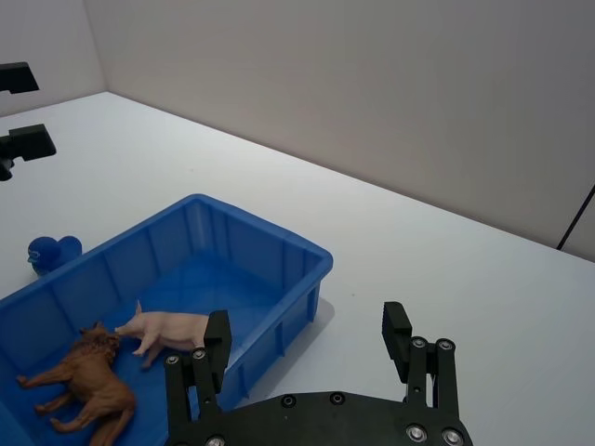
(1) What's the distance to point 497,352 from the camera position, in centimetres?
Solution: 32.8
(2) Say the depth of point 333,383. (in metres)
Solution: 0.301
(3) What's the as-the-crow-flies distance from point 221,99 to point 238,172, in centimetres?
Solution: 18.0
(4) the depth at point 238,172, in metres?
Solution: 0.582
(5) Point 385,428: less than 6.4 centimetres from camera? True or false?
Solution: False.
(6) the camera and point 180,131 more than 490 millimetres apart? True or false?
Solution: True.
